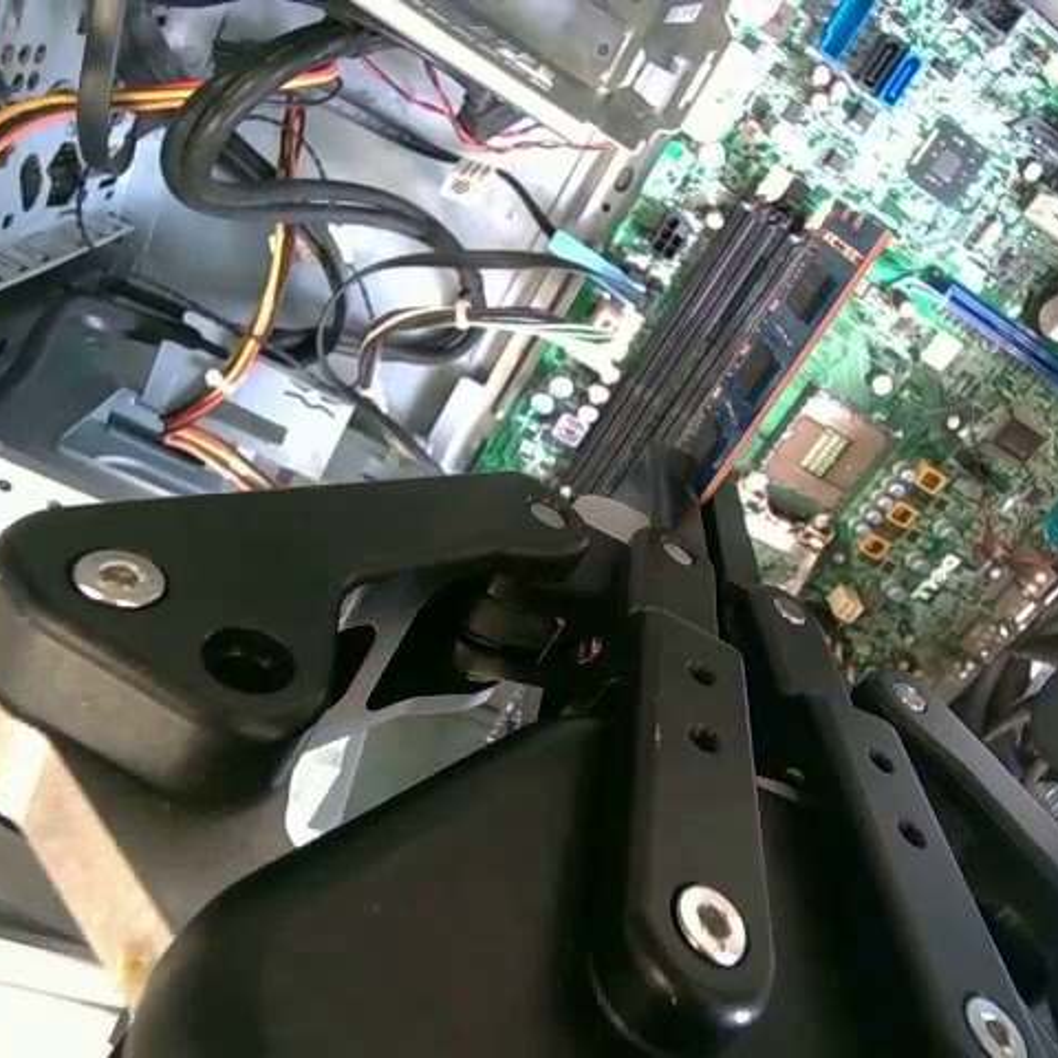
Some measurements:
- How far does the processor chip at (946, 166) lie from the point of view of this shot (centimeters)?
- Depth: 30.3 cm.
- Quick check: width of the processor chip at (946, 166) (centimeters)?
- The processor chip at (946, 166): about 2.3 cm.
